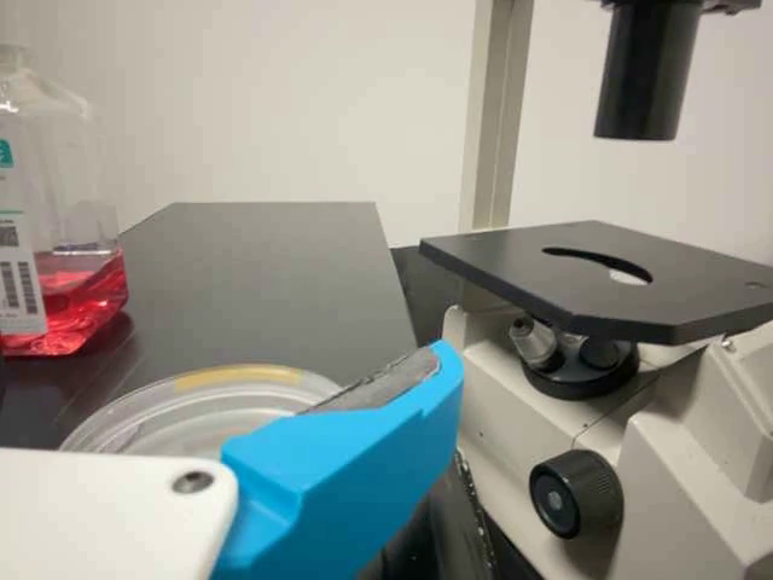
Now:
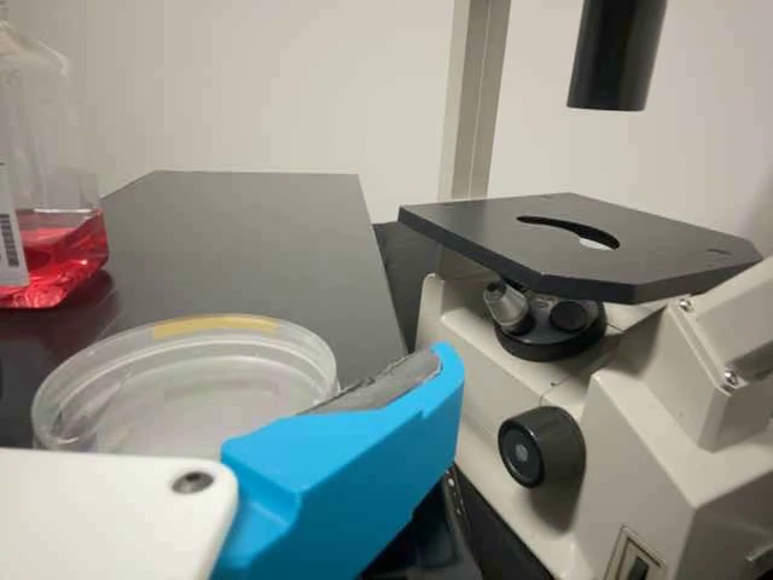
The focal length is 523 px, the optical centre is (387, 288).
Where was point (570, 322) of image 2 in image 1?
[602, 358]
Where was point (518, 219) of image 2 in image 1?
[544, 251]
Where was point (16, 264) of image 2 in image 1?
[34, 311]
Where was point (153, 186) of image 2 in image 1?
[173, 219]
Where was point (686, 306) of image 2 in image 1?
[728, 346]
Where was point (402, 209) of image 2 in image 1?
[423, 243]
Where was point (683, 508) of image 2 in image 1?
[731, 564]
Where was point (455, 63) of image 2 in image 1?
[475, 93]
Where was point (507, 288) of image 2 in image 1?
[535, 323]
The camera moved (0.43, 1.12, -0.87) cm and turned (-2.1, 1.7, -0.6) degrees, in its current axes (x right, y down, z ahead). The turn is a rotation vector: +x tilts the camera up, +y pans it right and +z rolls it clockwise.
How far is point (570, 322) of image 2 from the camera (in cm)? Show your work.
In image 1: (602, 358)
Lens distortion: small
Corrected for the turn = (602, 358) rotated by (2.1, -1.7, 0.6) degrees = (583, 340)
Disparity in y = 340 - 322 = 18 px
Pixels from centre = 340 - 288 = 52 px
Depth = (focal length * move down - pixels from centre * move ahead) / disparity = (523 * 1.12 - 52 * (-0.87)) / 18 = (585.76 - (-45.24)) / 18 = 631 / 18 = 35.1 cm
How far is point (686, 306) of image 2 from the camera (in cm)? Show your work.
In image 1: (728, 346)
Lens distortion: small
Corrected for the turn = (728, 346) rotated by (2.1, -1.7, 0.6) degrees = (705, 329)
Disparity in y = 329 - 306 = 23 px
Pixels from centre = 329 - 288 = 41 px
Depth = (focal length * move down - pixels from centre * move ahead) / disparity = (523 * 1.12 - 41 * (-0.87)) / 23 = (585.76 - (-35.67)) / 23 = 621.43 / 23 = 27.0 cm
